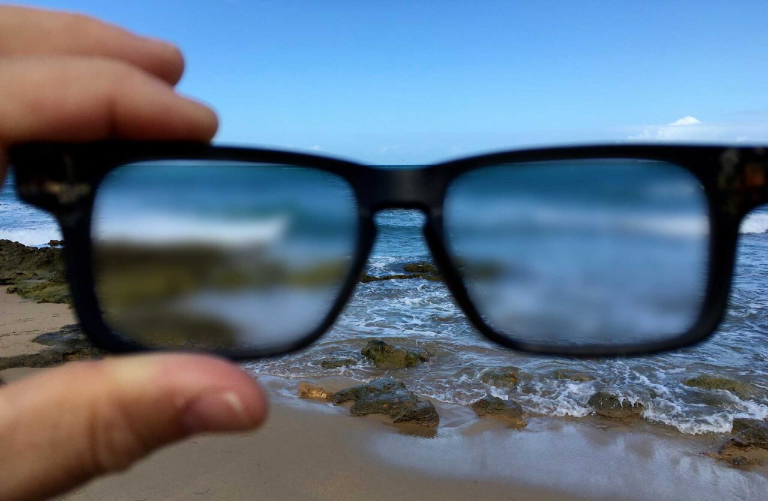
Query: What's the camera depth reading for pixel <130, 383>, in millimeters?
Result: Approx. 69 millimeters
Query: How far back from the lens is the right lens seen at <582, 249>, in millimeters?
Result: Approx. 121 millimeters
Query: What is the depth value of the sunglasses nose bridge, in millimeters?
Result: Approx. 104 millimeters
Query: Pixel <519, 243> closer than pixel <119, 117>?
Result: No
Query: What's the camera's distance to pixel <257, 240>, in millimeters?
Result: Approx. 106 millimeters
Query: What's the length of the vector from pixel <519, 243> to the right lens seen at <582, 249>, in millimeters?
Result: Approx. 14 millimeters
